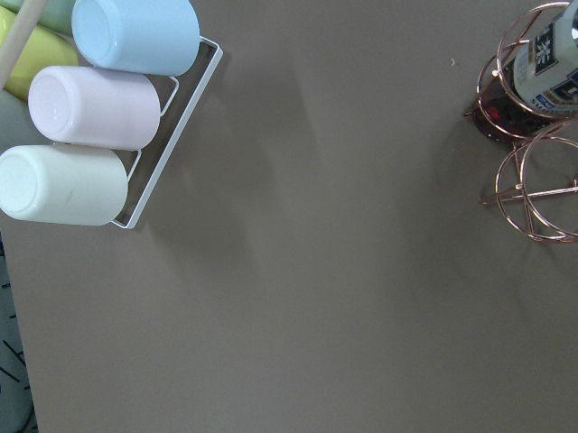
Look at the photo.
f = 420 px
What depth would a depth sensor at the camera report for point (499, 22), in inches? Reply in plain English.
The z-distance from the camera to point (499, 22) is 17 in.
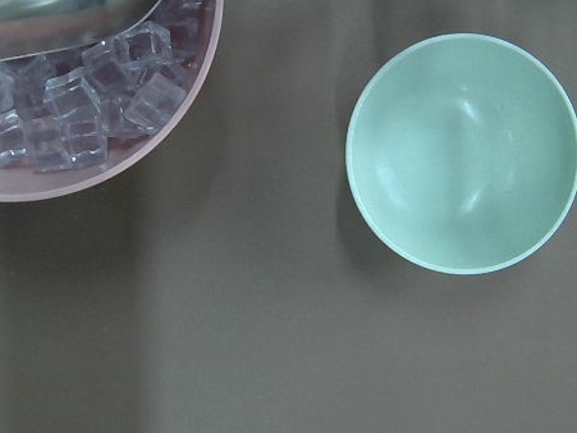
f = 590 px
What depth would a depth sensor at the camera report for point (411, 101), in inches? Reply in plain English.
The z-distance from the camera to point (411, 101) is 15 in.
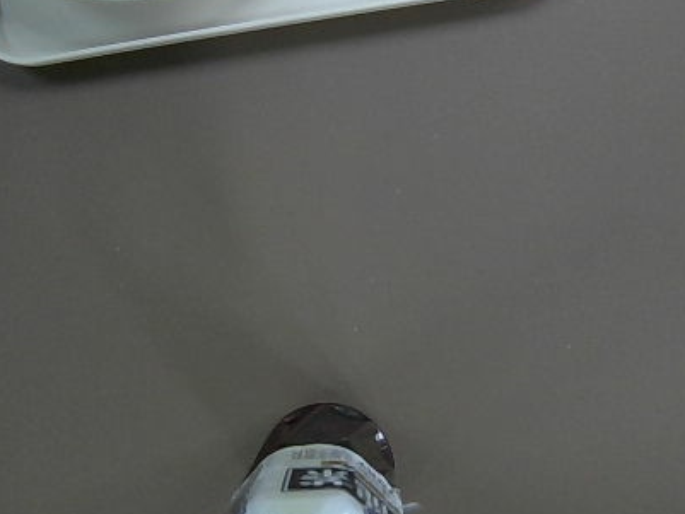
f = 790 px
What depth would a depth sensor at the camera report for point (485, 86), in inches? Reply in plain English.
The z-distance from the camera to point (485, 86) is 15 in.
